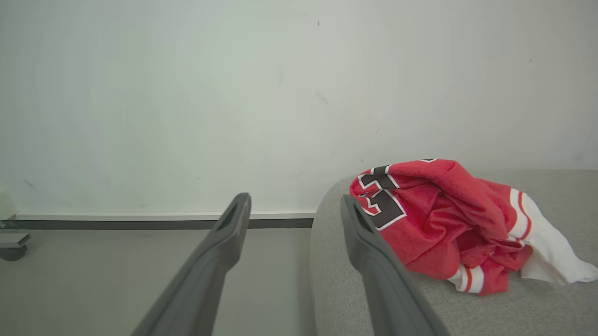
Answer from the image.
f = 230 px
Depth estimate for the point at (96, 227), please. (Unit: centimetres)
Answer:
74.6
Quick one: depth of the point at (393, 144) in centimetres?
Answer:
64.3
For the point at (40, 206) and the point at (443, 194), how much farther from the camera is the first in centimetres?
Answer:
50.4
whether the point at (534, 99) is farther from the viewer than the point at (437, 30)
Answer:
yes
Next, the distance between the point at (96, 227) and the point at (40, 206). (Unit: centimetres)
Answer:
18.0
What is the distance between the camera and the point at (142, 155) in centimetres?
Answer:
63.1
